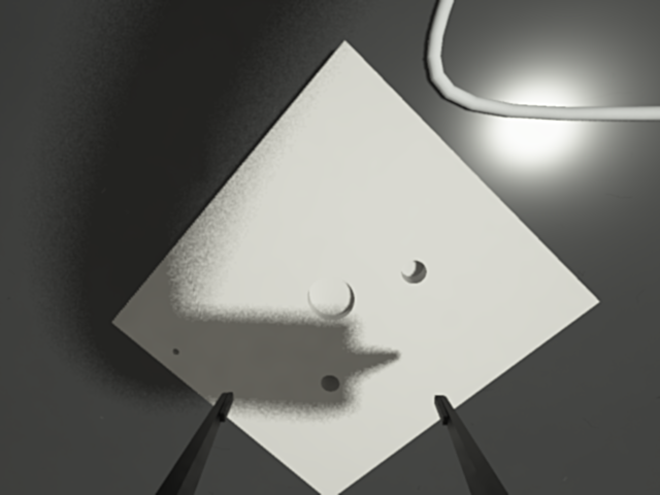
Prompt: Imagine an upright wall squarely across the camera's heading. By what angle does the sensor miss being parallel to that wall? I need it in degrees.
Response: 73°

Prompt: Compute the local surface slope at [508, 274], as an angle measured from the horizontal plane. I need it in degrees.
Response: 0°

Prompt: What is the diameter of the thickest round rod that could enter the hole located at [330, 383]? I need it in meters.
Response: 0.011 meters

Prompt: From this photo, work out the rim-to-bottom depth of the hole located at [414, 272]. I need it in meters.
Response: 0.011 meters

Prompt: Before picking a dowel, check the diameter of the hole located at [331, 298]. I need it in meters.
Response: 0.026 meters

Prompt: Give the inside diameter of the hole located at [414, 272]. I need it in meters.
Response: 0.013 meters

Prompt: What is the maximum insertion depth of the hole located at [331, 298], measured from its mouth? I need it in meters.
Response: 0.006 meters

